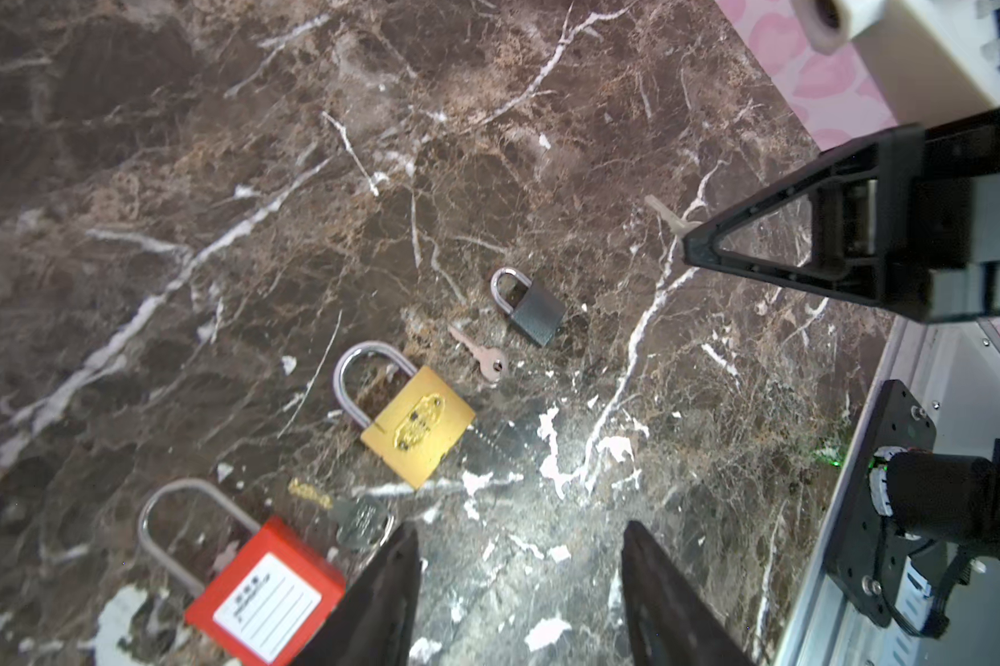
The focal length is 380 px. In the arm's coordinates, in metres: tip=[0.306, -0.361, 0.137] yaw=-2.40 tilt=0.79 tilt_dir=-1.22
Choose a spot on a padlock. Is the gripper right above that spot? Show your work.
Padlock: at (272, 596)
Going straight down, the gripper lands at: (430, 483)
Gap right in the image ≈ -0.066 m
Gap up in the image ≈ -0.036 m
Image right, in the arm's axes = (cos(yaw), sin(yaw)) = (cos(-2.40), sin(-2.40)) = (-0.737, -0.675)
Image up, in the arm's axes = (-sin(yaw), cos(yaw)) = (0.675, -0.737)
Move = gap right * image right + gap up * image up = -0.066 * (-0.737, -0.675) + (-0.036) * (0.675, -0.737) = (0.024, 0.071) m
Target = tip + move = (0.306, -0.361) + (0.024, 0.071) = (0.330, -0.290) m
Length of the move = sqrt(0.024^2 + 0.071^2) = 0.075 m
Lined up (within 0.02 m)? 0.075 >= 0.02, so no
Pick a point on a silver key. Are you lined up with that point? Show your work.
Silver key: at (493, 358)
Going straight down, the gripper lands at: (430, 483)
Gap right in the image ≈ 0.034 m
Gap up in the image ≈ 0.065 m
Image right, in the arm's axes = (cos(yaw), sin(yaw)) = (cos(-2.40), sin(-2.40)) = (-0.737, -0.675)
Image up, in the arm's axes = (-sin(yaw), cos(yaw)) = (0.675, -0.737)
Move = gap right * image right + gap up * image up = 0.034 * (-0.737, -0.675) + 0.065 * (0.675, -0.737) = (0.019, -0.071) m
Target = tip + move = (0.306, -0.361) + (0.019, -0.071) = (0.325, -0.432) m
Length of the move = sqrt(0.019^2 + (-0.071)^2) = 0.073 m
Lined up (within 0.02 m)? 0.073 >= 0.02, so no
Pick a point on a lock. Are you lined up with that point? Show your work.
Lock: at (538, 313)
Going straight down, the gripper lands at: (430, 483)
Gap right in the image ≈ 0.062 m
Gap up in the image ≈ 0.093 m
Image right, in the arm's axes = (cos(yaw), sin(yaw)) = (cos(-2.40), sin(-2.40)) = (-0.737, -0.675)
Image up, in the arm's axes = (-sin(yaw), cos(yaw)) = (0.675, -0.737)
Move = gap right * image right + gap up * image up = 0.062 * (-0.737, -0.675) + 0.093 * (0.675, -0.737) = (0.017, -0.110) m
Target = tip + move = (0.306, -0.361) + (0.017, -0.110) = (0.323, -0.471) m
Length of the move = sqrt(0.017^2 + (-0.110)^2) = 0.111 m
Lined up (within 0.02 m)? 0.111 >= 0.02, so no
